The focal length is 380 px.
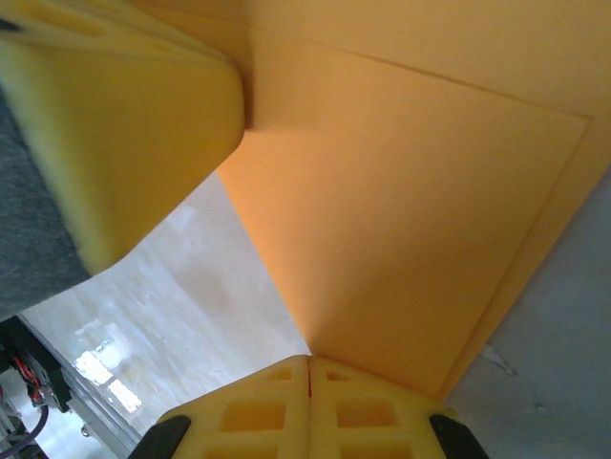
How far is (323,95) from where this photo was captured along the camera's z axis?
64 mm

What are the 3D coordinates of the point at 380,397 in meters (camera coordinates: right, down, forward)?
(0.014, 0.031, 0.071)

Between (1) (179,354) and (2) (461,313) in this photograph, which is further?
(1) (179,354)

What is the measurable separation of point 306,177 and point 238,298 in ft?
0.16

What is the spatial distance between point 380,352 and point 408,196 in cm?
3.5

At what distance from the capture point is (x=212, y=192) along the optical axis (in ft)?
0.31

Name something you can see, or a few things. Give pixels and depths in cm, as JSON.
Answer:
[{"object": "paper", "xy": [401, 220], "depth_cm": 6.5}, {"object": "worktop", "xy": [191, 287], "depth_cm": 11.9}]

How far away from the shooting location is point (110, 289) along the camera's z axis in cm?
16.4

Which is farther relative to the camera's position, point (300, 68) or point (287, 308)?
point (287, 308)

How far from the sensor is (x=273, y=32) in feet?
0.21

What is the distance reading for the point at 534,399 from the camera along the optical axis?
6.4 cm

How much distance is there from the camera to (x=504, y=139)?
2.00 inches

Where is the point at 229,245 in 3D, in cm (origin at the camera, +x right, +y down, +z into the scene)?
(-2.0, 0.3, 9.8)

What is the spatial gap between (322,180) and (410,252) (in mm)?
21

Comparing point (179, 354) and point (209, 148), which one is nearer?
point (209, 148)

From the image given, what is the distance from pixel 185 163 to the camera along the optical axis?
0.208 feet

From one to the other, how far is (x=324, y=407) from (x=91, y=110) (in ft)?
0.19

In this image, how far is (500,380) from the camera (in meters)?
0.07
